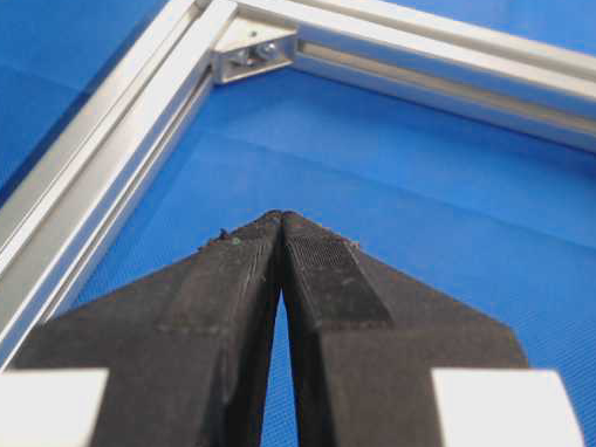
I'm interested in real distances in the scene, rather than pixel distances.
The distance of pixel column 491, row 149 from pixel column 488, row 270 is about 6.7cm.
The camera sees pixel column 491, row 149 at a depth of 32.9cm.
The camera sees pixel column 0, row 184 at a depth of 28.9cm.
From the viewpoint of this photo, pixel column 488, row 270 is 28.6cm away.
